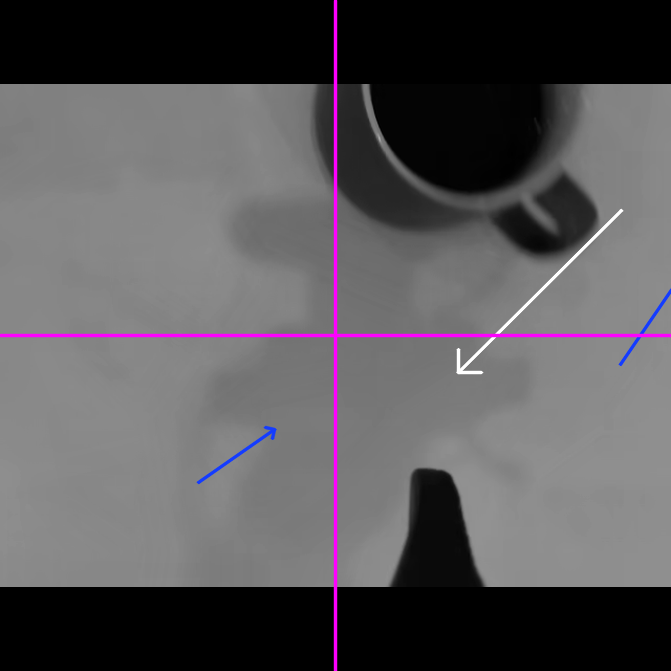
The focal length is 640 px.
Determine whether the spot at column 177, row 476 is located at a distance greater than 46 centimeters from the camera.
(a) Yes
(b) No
b
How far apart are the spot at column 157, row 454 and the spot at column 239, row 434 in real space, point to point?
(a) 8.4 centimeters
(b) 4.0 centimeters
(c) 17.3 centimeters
b
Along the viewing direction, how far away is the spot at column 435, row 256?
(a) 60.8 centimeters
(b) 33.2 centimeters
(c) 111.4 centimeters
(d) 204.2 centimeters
b
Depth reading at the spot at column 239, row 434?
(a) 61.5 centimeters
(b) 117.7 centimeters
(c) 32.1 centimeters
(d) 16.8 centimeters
c
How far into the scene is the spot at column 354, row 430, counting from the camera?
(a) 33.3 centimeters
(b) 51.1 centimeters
a
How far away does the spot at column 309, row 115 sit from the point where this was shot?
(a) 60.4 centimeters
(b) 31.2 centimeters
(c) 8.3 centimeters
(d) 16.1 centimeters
b
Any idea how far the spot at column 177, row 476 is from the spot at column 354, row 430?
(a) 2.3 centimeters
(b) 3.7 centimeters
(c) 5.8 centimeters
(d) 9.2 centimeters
d
